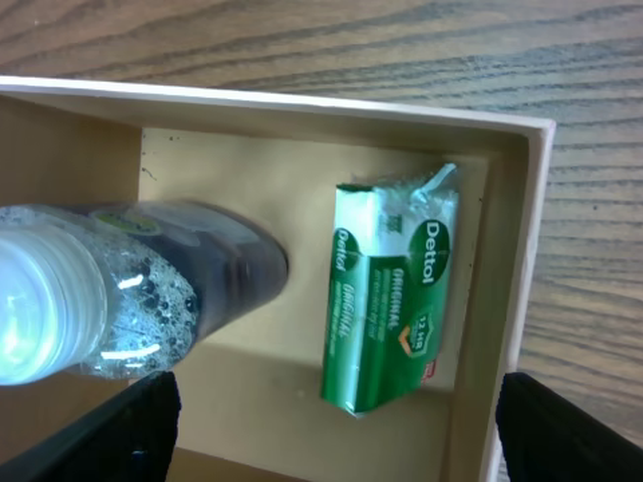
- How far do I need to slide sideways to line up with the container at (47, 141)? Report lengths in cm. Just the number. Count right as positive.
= -11.7
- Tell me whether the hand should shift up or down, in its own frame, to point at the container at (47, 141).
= up
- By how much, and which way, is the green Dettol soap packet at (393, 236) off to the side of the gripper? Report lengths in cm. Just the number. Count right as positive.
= 2.3
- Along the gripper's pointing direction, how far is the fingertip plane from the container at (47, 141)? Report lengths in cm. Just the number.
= 10.5
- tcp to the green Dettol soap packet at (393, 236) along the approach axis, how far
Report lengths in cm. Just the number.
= 8.1
